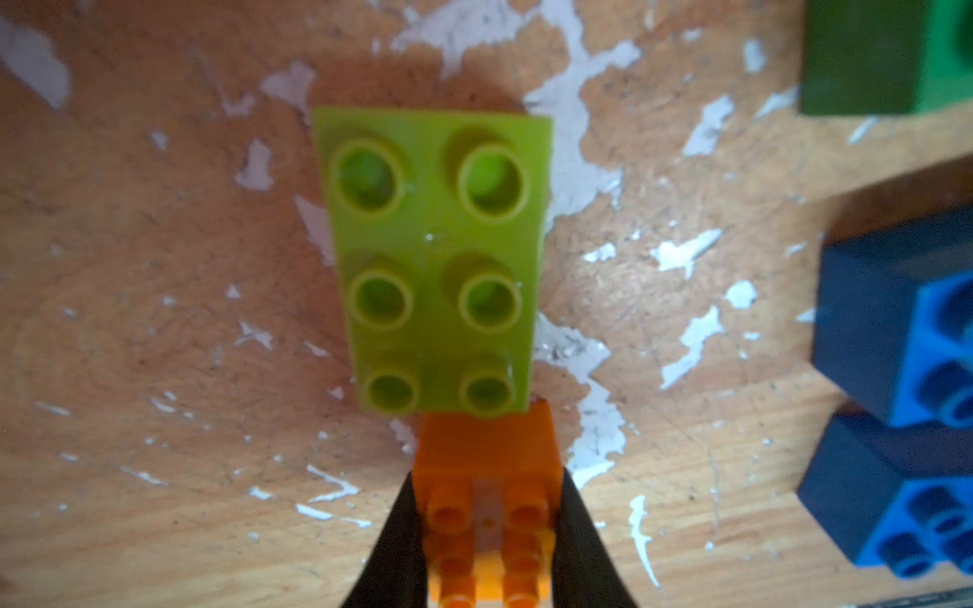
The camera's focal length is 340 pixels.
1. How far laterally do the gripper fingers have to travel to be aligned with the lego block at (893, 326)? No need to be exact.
73 mm right, roughly.
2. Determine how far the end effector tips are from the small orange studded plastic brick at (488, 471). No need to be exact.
I estimate 30 mm.
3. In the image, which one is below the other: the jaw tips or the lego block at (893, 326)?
In the image, the jaw tips are below the lego block at (893, 326).
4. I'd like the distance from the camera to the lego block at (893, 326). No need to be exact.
It's about 62 mm away.
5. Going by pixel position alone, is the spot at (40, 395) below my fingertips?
No.
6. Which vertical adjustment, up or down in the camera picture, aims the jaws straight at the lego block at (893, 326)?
Should be up.
